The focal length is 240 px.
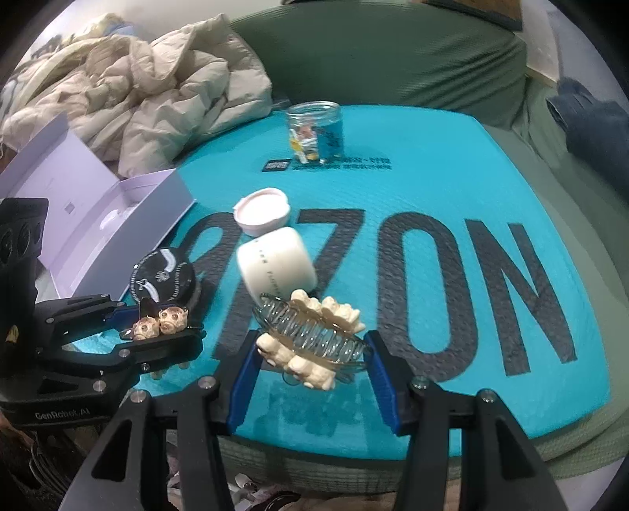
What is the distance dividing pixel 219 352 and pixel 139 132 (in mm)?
486

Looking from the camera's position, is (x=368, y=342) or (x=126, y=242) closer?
(x=368, y=342)

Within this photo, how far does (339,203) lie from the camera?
259 mm

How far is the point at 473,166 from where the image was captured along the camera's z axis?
10.82 inches

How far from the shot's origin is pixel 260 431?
0.436 feet

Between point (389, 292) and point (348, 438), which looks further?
point (389, 292)

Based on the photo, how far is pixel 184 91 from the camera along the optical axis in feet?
1.167

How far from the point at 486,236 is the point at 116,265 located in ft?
1.317

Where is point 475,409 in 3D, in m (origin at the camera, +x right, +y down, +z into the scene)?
(0.056, 0.048, 0.060)

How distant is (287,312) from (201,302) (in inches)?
5.38

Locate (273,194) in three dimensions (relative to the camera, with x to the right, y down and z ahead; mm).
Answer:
(-43, -84, 253)

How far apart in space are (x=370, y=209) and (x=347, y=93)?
451mm

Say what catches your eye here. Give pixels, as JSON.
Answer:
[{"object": "clear clip", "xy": [310, 334]}]

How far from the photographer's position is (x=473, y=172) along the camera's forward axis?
26.7 centimetres

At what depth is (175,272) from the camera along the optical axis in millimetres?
187

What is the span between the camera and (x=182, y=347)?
11.2cm

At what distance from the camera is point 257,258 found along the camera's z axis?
0.524ft

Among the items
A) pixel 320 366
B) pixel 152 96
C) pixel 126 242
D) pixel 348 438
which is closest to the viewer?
pixel 320 366
